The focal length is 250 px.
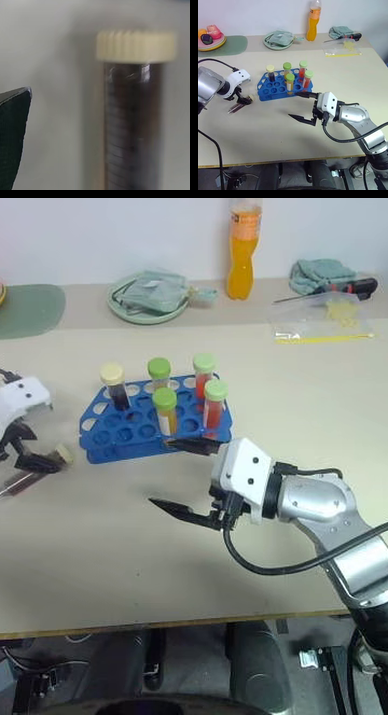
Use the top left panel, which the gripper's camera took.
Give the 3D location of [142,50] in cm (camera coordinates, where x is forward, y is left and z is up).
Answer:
(10.7, -2.1, 2.0)

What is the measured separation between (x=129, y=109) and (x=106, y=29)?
44 mm

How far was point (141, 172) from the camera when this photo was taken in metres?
0.122

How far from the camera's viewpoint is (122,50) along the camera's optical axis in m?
0.110

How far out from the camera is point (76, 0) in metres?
0.122

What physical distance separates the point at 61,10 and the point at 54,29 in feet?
0.034

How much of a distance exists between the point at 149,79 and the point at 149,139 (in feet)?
0.095

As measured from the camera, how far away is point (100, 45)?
0.384ft

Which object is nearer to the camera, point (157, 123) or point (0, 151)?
point (0, 151)

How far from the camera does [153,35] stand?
0.353 ft

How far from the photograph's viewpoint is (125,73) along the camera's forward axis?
0.113m

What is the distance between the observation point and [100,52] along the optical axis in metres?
0.118

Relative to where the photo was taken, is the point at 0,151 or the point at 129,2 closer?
the point at 0,151

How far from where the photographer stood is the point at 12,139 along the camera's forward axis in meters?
0.082

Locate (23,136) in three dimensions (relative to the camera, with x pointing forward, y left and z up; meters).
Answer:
(0.093, 0.027, -0.015)

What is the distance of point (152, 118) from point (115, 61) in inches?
1.32

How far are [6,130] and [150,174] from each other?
7.7 cm

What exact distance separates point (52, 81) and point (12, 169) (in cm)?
6.0

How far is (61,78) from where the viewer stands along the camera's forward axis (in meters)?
0.132

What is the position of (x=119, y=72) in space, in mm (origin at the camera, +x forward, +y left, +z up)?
(114, -12, 11)
